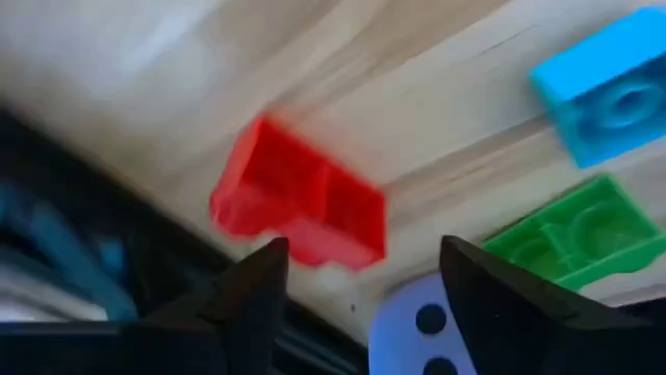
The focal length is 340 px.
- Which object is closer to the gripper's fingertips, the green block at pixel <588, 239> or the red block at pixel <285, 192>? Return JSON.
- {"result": "red block"}
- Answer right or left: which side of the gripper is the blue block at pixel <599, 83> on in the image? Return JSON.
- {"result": "right"}
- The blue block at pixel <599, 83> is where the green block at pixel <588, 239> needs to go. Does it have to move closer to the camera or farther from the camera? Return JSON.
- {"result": "closer"}
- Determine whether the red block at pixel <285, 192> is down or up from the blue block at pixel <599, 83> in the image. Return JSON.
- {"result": "down"}
